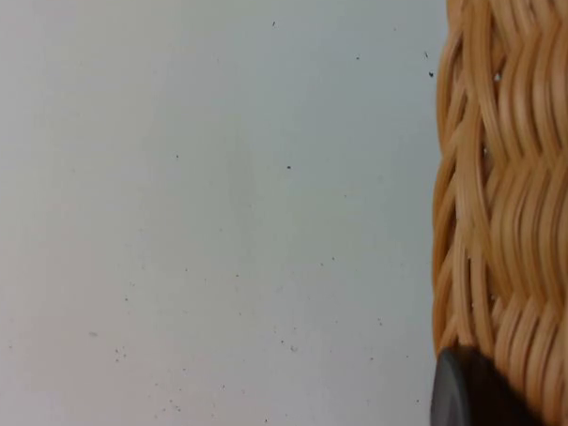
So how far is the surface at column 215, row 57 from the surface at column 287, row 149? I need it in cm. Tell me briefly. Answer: Approximately 5.1 cm.
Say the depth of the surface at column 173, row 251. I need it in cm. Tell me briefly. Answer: Somewhere near 24.3 cm.
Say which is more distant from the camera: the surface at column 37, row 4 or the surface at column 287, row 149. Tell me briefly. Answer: Farther: the surface at column 287, row 149
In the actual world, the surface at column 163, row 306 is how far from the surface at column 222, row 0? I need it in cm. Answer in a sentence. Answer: It comes to 13.7 cm.
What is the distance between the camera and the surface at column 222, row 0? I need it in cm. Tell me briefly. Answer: Somewhere near 26.0 cm.
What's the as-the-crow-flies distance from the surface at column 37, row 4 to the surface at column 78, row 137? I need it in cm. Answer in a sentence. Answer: It comes to 5.4 cm.
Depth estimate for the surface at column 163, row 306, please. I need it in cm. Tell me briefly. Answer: Close to 24.0 cm.
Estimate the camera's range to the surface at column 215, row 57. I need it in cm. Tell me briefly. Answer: Somewhere near 25.7 cm.
